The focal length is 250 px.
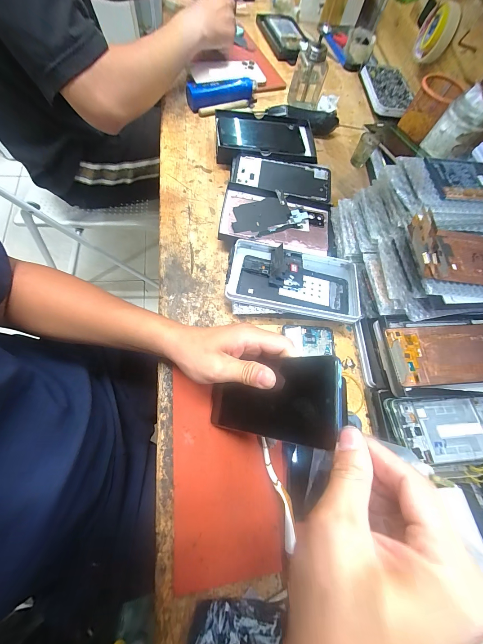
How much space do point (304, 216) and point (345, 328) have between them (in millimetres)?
190

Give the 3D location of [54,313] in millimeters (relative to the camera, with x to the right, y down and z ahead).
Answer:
(-216, -10, 291)

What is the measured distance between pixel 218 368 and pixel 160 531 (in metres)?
0.185

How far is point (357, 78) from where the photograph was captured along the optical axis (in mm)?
566

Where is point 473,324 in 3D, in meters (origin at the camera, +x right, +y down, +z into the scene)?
(0.288, 0.003, 0.314)

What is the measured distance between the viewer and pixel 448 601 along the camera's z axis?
10.4 cm

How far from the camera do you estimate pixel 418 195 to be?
276 mm

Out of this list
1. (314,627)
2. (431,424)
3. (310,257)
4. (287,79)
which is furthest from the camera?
(287,79)

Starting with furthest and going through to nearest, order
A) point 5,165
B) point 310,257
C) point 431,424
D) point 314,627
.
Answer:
point 5,165 > point 310,257 > point 431,424 > point 314,627

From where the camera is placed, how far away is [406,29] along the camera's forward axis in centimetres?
55.7

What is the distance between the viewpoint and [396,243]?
0.984 ft

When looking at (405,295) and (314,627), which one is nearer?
(314,627)

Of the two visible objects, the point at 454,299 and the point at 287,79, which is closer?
the point at 454,299

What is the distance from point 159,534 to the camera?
261 millimetres

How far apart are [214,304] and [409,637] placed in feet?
1.048

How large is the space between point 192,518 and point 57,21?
58.5 centimetres

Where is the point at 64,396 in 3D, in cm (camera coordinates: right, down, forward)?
(-22.1, 9.3, 31.5)

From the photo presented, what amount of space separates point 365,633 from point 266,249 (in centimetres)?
36.4

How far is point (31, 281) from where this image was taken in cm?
29.4

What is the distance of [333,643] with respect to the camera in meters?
0.106

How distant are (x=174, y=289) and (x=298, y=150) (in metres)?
0.334

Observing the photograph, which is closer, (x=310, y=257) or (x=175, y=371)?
(x=175, y=371)

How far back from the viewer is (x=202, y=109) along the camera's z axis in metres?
0.480
